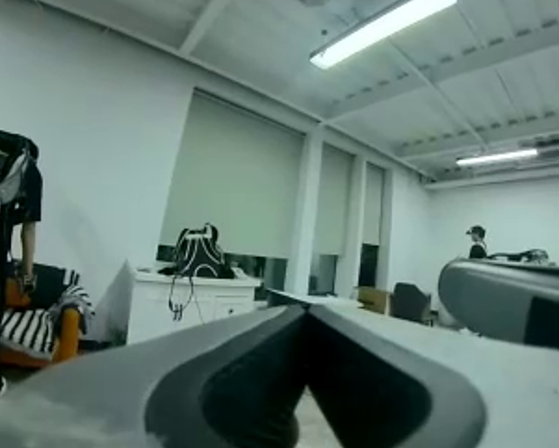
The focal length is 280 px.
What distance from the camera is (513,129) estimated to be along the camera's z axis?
263.8 cm

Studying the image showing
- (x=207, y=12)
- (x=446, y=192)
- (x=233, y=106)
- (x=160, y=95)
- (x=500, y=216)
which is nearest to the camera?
(x=207, y=12)

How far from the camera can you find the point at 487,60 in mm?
1627

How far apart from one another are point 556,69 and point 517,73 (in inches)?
14.97

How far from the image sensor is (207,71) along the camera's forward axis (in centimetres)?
245.8

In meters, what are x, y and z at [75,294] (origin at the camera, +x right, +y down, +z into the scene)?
(-1.319, 0.503, 1.657)

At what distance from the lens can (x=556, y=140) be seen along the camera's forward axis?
2.719 meters

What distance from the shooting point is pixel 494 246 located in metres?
3.713

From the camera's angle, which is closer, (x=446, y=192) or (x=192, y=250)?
(x=192, y=250)

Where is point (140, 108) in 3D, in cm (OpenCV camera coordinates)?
(-120.9, -93.8, 214.4)

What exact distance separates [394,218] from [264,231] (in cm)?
217.7

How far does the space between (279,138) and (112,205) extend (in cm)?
190.3

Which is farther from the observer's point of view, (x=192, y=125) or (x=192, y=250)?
(x=192, y=125)

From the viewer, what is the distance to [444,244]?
14.105ft

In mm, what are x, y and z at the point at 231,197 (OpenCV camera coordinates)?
(-487, -253, 2821)

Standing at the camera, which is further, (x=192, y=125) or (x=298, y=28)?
(x=192, y=125)

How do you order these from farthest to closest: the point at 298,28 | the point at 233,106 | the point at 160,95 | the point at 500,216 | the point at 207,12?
the point at 500,216, the point at 233,106, the point at 160,95, the point at 298,28, the point at 207,12

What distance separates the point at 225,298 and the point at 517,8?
2991 millimetres

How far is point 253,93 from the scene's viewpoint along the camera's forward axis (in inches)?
109.08

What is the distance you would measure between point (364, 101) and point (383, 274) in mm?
2574

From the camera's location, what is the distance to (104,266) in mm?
2076

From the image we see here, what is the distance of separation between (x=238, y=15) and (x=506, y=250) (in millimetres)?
4666

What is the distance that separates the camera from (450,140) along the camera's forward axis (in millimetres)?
3269
